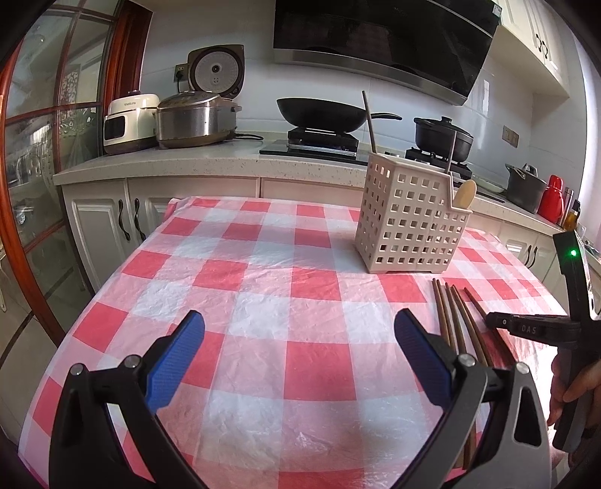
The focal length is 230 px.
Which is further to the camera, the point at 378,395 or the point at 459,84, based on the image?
the point at 459,84

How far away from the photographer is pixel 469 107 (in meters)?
0.823

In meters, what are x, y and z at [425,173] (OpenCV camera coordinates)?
(0.145, -0.085, 0.230)

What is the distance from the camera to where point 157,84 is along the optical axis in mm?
798

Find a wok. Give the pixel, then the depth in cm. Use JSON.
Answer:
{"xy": [319, 113], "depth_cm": 58.8}

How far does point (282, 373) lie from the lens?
0.167 m

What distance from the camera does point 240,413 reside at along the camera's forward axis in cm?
13.2

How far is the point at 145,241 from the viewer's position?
1.024ft

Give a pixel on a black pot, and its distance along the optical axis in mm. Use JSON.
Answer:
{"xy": [441, 137], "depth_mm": 615}

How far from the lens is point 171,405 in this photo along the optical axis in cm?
12.4

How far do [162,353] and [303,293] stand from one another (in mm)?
193

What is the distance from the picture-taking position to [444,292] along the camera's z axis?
10.74 inches

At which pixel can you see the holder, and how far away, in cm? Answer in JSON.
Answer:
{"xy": [409, 222], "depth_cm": 26.3}

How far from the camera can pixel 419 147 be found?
727mm

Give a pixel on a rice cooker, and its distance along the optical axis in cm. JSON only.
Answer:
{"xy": [195, 120], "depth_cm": 59.4}

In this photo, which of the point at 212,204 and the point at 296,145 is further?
the point at 296,145

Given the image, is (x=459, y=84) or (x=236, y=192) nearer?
(x=236, y=192)

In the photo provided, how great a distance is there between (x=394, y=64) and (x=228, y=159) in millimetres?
828

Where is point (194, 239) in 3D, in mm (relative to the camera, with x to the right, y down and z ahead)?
(-162, -12, 332)

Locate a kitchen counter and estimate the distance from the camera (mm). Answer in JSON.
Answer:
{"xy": [210, 158], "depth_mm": 452}

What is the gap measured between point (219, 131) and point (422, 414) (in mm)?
858

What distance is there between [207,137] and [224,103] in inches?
5.60

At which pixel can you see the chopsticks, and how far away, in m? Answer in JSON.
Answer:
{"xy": [454, 313], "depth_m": 0.232}
